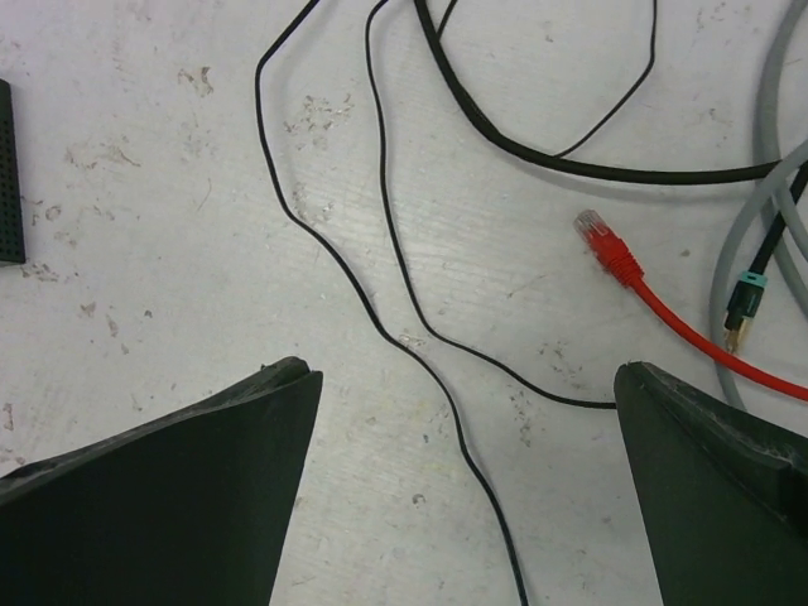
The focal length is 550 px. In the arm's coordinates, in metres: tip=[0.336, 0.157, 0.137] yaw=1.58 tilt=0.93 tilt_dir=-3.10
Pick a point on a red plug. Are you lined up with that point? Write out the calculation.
Red plug: at (611, 251)
Going straight down, the gripper lands at: (481, 352)
Error right in the image: about 0.063 m
Error up in the image: about 0.048 m
Image right, in the arm's axes = (cos(yaw), sin(yaw)) = (cos(1.58), sin(1.58)) = (-0.009, 1.000)
Image up, in the arm's axes = (-sin(yaw), cos(yaw)) = (-1.000, -0.009)
Move = error right * image right + error up * image up = 0.063 * (-0.009, 1.000) + 0.048 * (-1.000, -0.009) = (-0.049, 0.063) m
Goal = tip + move = (0.336, 0.157) + (-0.049, 0.063) = (0.287, 0.220) m
Distance to move = sqrt((-0.049)^2 + 0.063^2) = 0.080 m
Lined up (within 0.02 m)? 0.080 >= 0.02, so no
